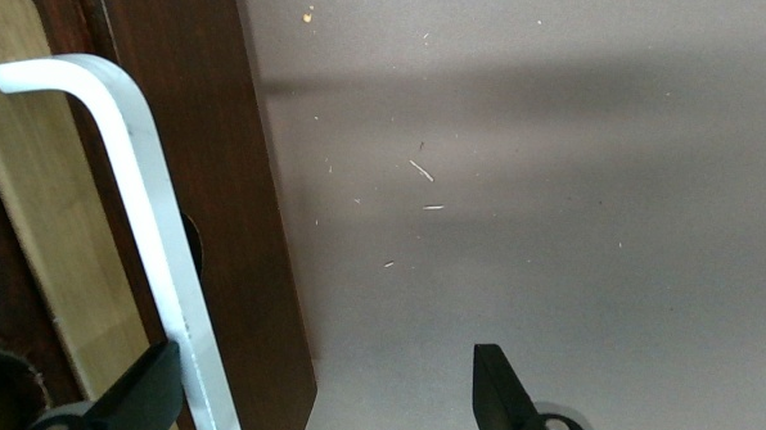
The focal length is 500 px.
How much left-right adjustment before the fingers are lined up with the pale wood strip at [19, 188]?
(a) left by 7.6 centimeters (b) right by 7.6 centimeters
(a)
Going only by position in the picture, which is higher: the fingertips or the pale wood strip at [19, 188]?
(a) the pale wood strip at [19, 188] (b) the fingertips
(a)
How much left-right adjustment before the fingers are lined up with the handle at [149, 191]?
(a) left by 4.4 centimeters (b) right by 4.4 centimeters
(a)
